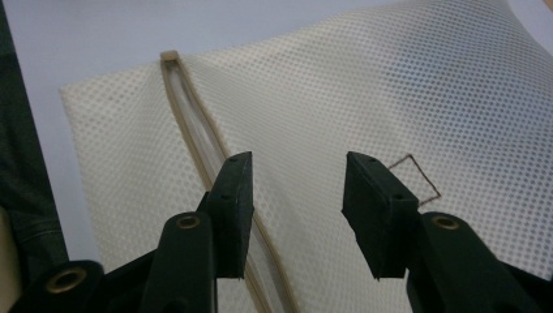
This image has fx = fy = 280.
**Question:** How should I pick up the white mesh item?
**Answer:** Gently pinch a fold of the fabric.

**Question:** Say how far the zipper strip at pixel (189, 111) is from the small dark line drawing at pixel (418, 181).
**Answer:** 155 mm

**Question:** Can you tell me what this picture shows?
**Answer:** A black two-fingered gripper is over a pale mesh fabric item with a tan-edged zipper-like strip and a small dark outline on it, lying on a light surface.

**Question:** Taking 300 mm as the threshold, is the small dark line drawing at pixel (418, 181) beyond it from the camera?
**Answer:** No

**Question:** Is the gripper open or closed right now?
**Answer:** The gripper is open.

